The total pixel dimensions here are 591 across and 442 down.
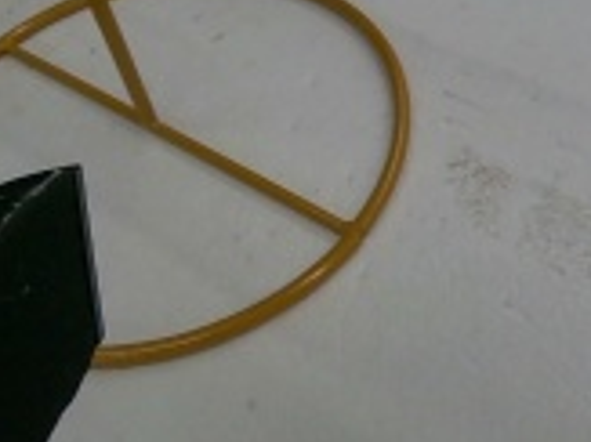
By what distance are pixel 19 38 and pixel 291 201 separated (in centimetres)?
13.2

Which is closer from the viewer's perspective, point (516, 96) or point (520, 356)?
point (520, 356)

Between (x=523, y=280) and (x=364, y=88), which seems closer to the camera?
(x=523, y=280)

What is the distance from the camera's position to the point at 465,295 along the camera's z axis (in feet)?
0.650

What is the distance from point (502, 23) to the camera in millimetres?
255

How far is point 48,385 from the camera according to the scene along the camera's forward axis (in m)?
0.085

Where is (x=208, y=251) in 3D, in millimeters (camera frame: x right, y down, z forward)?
(-23, 8, 219)

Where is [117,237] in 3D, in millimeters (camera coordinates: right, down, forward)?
(-49, 4, 227)

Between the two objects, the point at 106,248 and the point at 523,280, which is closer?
the point at 523,280

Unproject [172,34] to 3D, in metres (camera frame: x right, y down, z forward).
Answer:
(-0.043, -0.066, 0.277)

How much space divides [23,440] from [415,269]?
0.449 feet

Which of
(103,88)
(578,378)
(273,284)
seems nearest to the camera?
(578,378)

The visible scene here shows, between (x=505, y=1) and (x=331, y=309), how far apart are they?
13.0 centimetres

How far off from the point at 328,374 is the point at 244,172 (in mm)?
68

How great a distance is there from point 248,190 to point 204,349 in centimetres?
5.0

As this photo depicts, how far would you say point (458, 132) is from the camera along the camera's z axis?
0.230m

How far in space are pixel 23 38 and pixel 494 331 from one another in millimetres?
198

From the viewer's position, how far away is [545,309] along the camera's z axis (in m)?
0.192

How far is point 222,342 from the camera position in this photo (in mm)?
202

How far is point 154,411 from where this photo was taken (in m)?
0.194

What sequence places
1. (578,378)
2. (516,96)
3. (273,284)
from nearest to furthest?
(578,378) → (273,284) → (516,96)

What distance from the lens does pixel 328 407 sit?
187mm

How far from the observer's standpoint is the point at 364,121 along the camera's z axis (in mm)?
238
